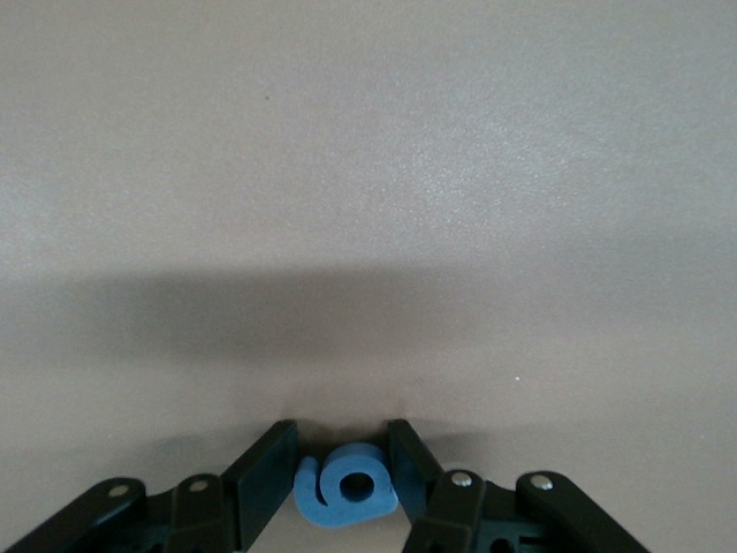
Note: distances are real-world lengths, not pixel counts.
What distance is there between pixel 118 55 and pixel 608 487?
0.709 ft

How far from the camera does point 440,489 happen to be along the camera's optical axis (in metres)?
0.108

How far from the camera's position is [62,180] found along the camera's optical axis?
14.3 cm

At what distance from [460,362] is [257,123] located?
102 mm

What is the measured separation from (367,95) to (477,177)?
0.044 m

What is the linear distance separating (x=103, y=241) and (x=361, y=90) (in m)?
0.097

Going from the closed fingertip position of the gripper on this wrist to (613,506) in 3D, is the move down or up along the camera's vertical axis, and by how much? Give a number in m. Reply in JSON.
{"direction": "down", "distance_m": 0.019}

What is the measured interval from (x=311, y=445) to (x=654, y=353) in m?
0.119

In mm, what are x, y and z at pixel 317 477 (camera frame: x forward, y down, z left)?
(143, 64, 17)

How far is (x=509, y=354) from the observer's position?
14.8 centimetres

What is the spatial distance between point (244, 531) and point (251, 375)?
6.4cm

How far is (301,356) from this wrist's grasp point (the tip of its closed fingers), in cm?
3.9

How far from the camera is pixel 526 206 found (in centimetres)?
14.4

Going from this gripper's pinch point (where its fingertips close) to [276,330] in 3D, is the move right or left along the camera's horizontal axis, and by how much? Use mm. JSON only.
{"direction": "left", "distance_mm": 20}

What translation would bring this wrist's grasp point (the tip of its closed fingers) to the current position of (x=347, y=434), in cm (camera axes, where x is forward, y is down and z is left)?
(-1.4, -0.7, -0.3)

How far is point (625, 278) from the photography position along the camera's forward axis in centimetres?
14.6

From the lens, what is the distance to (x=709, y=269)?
5.75 inches

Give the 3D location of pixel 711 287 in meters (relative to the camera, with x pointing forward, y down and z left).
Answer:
(0.146, 0.003, -0.113)

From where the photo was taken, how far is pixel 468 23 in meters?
0.140

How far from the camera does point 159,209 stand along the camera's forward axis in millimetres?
144

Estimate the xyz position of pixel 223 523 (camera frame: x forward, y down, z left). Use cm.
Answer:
(9.2, 5.1, 3.1)

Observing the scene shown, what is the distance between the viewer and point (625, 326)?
0.484 feet
